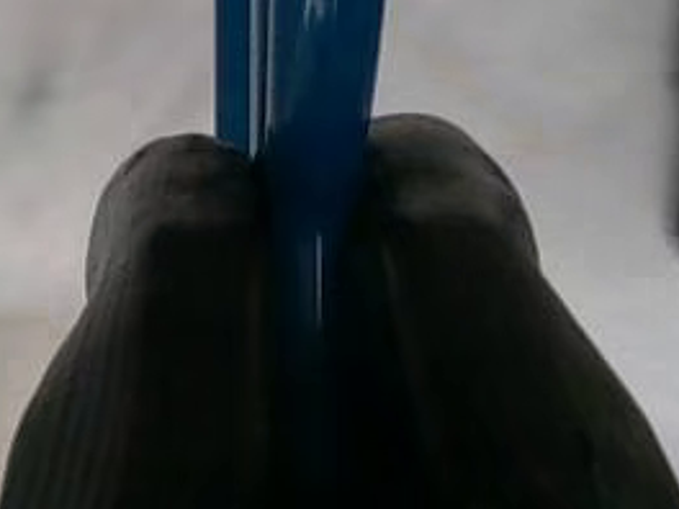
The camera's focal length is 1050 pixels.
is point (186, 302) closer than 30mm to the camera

no

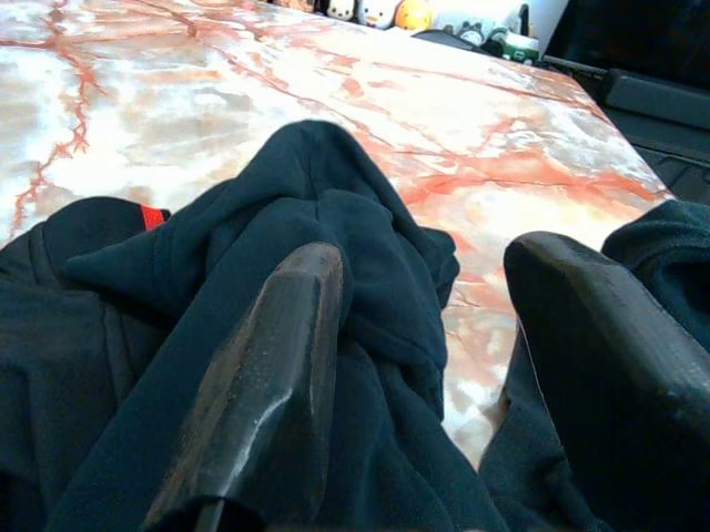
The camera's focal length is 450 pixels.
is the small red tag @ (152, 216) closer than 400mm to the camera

yes

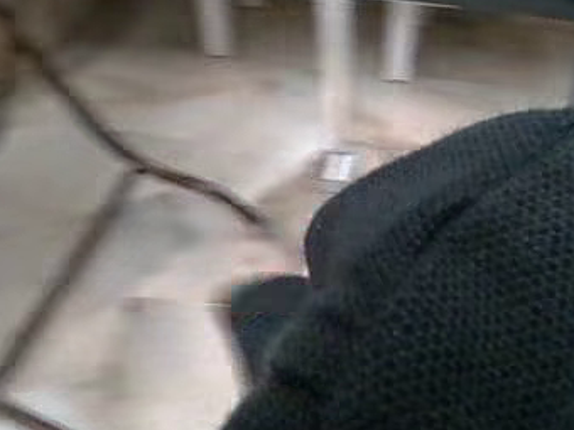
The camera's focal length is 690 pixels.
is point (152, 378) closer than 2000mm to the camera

yes

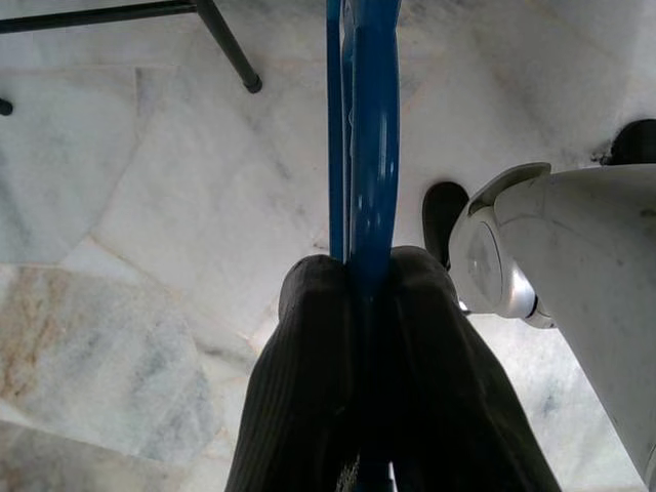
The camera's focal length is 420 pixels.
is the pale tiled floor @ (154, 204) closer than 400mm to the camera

no

